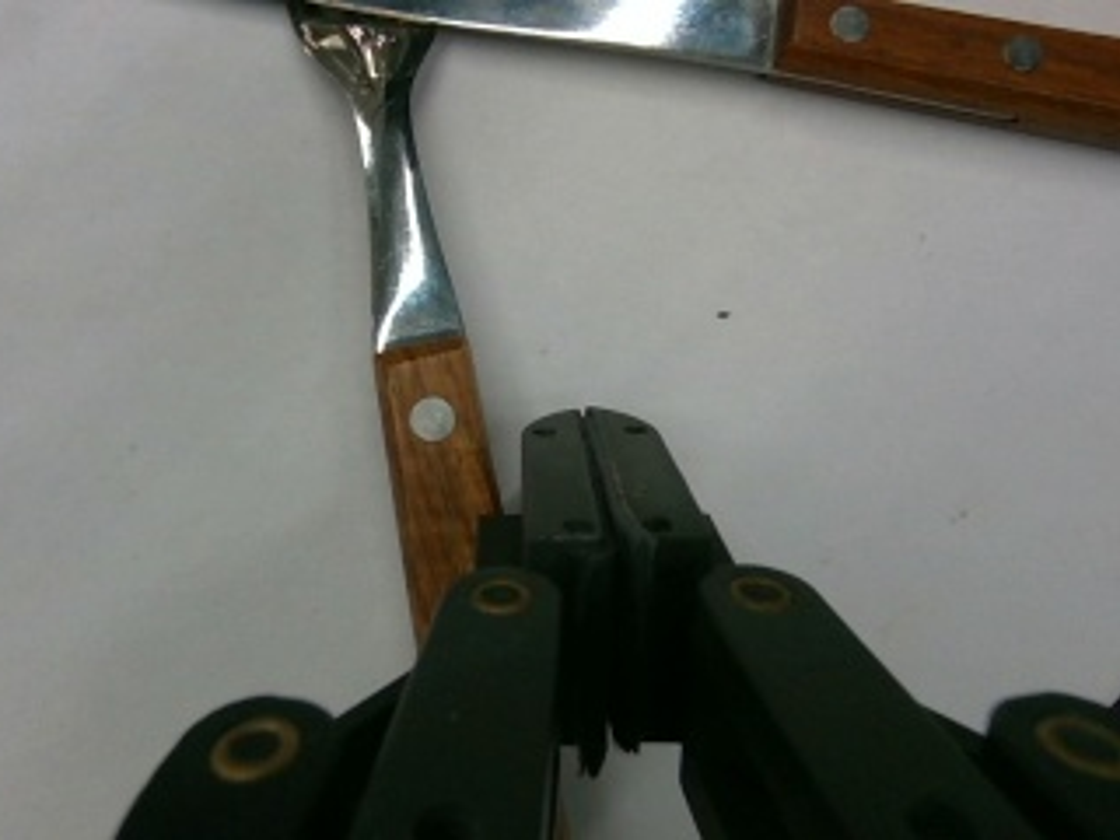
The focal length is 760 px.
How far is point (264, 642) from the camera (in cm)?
10.7
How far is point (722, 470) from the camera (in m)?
0.12
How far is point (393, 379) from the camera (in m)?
0.10
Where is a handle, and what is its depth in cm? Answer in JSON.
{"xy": [442, 474], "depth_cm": 9.2}
